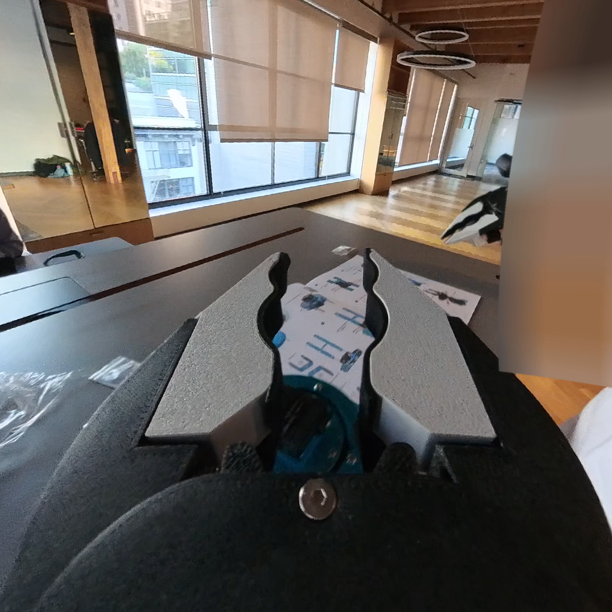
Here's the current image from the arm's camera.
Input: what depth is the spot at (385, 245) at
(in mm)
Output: As far as I can tell, the spot at (385, 245) is 808 millimetres from the camera.
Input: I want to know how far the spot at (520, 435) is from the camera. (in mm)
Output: The spot at (520, 435) appears at a camera distance of 62 millimetres.
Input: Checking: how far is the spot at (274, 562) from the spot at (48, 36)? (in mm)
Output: The segment joining the spot at (274, 562) and the spot at (48, 36) has a length of 3225 millimetres.
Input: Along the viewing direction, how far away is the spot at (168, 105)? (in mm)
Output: The camera sees the spot at (168, 105) at a depth of 3397 millimetres.
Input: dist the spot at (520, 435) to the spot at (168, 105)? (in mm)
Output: From the spot at (520, 435) to the spot at (168, 105) it is 4319 millimetres.
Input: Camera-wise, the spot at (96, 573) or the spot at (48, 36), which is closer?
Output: Of the spot at (96, 573) and the spot at (48, 36), the lower depth value goes to the spot at (96, 573).
